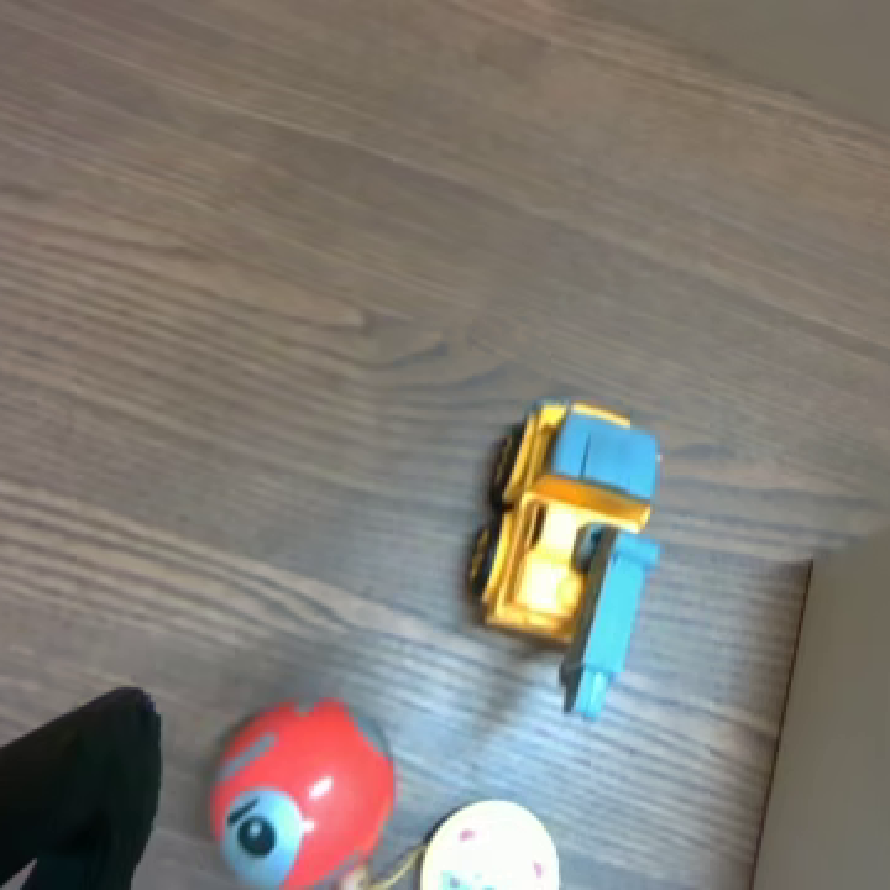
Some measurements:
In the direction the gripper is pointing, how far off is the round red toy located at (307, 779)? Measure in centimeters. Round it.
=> The axial distance from the jaws to the round red toy located at (307, 779) is 10 centimeters.
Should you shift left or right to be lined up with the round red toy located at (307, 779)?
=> To reach the round red toy located at (307, 779), the hand has to go left.
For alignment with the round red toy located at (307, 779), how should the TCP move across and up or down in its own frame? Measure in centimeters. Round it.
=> To line the gripper up with the round red toy located at (307, 779) in its own frame, it should move 7 centimeters to the left and 12 centimeters down.
